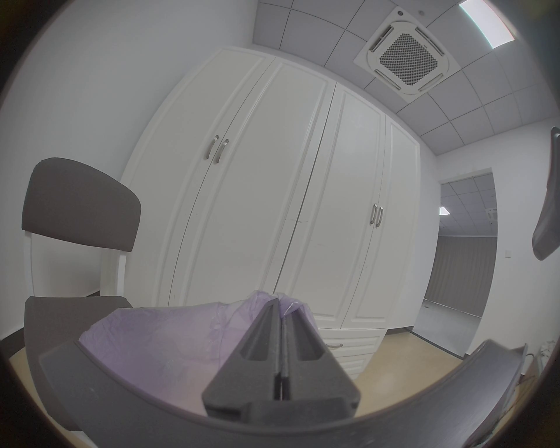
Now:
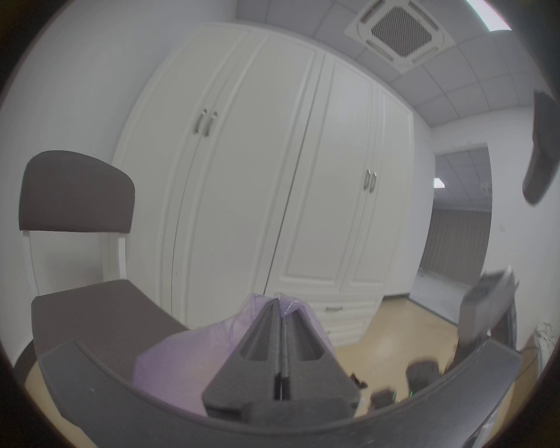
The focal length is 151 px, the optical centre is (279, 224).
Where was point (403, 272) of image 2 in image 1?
[407, 305]
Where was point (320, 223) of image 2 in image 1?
[325, 258]
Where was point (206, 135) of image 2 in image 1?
[216, 161]
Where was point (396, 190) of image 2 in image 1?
[402, 223]
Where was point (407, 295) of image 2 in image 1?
[410, 328]
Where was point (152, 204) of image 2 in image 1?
[156, 224]
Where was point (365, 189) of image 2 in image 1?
[371, 224]
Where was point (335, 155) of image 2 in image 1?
[343, 189]
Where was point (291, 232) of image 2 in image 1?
[294, 266]
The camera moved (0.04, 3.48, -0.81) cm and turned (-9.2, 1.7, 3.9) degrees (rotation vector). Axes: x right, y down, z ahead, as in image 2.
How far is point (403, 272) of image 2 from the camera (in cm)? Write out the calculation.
In image 1: (407, 305)
Lens distortion: too large to triangulate
Estimated depth: about 162.9 cm
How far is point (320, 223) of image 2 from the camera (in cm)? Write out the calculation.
In image 1: (325, 258)
Lens distortion: small
With the camera's turn undone = (325, 258) rotated by (9.2, -1.7, -3.9) degrees = (321, 230)
Parallax in y = 230 - 223 = 7 px, too small to triangulate
Estimated depth: about 64.8 cm
